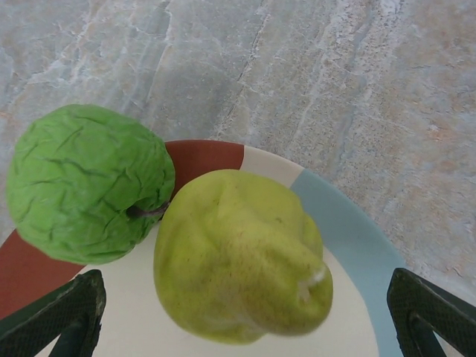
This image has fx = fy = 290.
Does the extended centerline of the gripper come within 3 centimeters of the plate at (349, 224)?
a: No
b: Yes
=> a
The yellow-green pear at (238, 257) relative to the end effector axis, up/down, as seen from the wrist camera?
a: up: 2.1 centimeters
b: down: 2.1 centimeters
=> a
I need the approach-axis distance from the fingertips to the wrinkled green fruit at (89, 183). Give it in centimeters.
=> 2.3 centimeters
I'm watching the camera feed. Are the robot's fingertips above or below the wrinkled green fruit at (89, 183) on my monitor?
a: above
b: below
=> b
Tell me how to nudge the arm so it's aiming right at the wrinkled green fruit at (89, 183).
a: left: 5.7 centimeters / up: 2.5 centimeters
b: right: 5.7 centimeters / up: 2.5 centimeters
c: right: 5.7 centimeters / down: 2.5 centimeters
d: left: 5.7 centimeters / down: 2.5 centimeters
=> a
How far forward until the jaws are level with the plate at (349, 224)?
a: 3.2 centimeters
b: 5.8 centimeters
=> b
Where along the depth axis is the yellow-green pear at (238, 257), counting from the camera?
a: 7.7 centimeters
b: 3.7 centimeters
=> a
